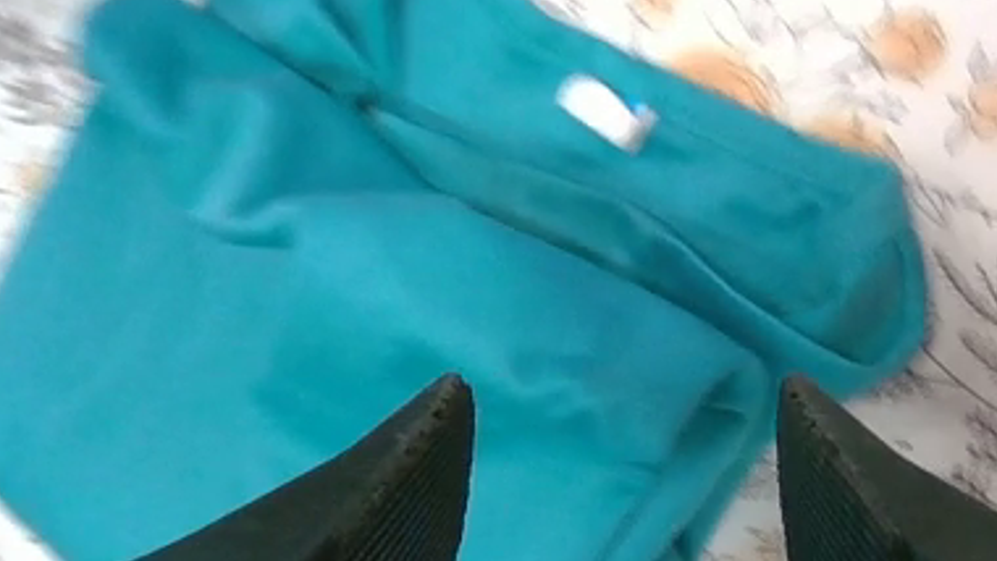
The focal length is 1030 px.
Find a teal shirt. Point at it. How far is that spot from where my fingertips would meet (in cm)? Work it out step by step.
Where the fingertips would meet: at (621, 396), depth ≈ 14.9 cm
Teal shirt: at (329, 197), depth ≈ 26.0 cm
Forward = object depth - fingertip depth = 26.0 - 14.9 = 11.1 cm
Right of the fingertips ≈ -7.5 cm
Down from the fingertips ≈ -3.6 cm
Total distance = √(forward² + right² + down²) = √(11.1² + (-7.5)² + (-3.6)²) = 13.9 cm
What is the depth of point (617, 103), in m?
0.293
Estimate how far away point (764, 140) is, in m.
0.278
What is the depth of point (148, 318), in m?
0.322
